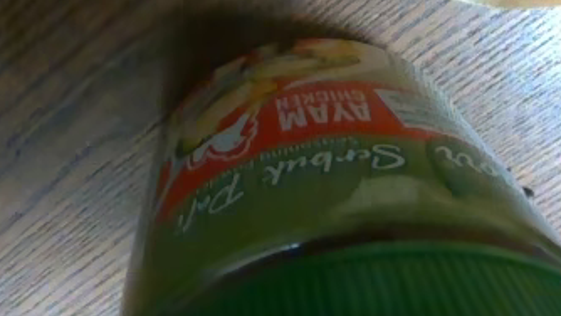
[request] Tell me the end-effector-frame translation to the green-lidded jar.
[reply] Right: 1.0 cm / up: 2.9 cm / back: 2.6 cm
